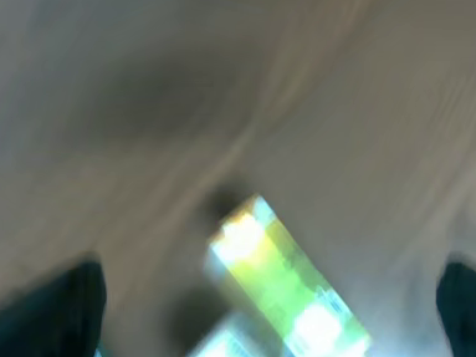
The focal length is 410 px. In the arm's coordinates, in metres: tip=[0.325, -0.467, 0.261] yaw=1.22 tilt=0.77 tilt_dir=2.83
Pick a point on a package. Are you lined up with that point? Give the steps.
Package: at (260, 268)
Going straight down, the gripper lands at: (271, 271)
Gap right in the picture ≈ -0.009 m
Gap up in the picture ≈ 0.002 m
Picture right, in the arm's axes = (cos(yaw), sin(yaw)) = (cos(1.22), sin(1.22)) = (0.344, 0.939)
Picture up, in the arm's axes = (-sin(yaw), cos(yaw)) = (-0.939, 0.344)
Move = gap right × picture right + gap up × picture up = -0.009 × (0.344, 0.939) + 0.002 × (-0.939, 0.344) = (-0.005, -0.008) m
New position = tip + move = (0.325, -0.467) + (-0.005, -0.008) = (0.320, -0.475) m
Length of the move = √((-0.005)² + (-0.008)²) = 0.009 m
Lined up (within 0.02 m)? 0.009 < 0.02, so yes
